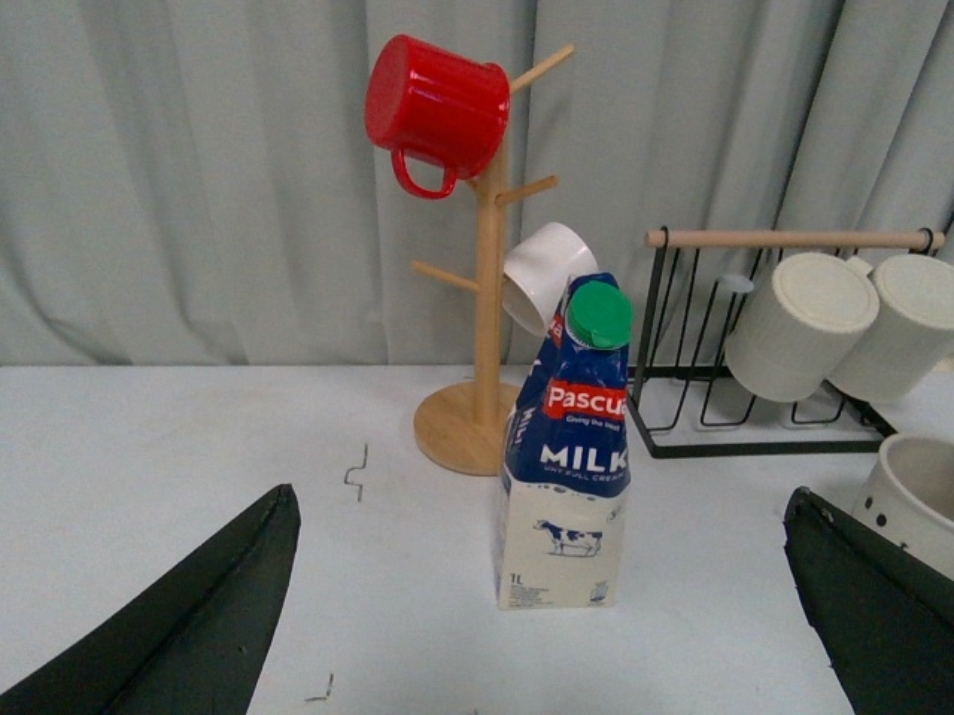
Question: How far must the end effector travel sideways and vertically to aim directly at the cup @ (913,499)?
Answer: Adjust 24.9cm right and 17.2cm down.

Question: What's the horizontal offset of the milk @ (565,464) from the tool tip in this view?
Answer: About 3.6cm right.

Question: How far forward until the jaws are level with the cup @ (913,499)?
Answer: Close to 18.4cm.

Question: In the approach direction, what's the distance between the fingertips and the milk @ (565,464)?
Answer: Close to 15.7cm.

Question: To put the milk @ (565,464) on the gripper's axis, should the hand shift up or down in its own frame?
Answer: Shift down.

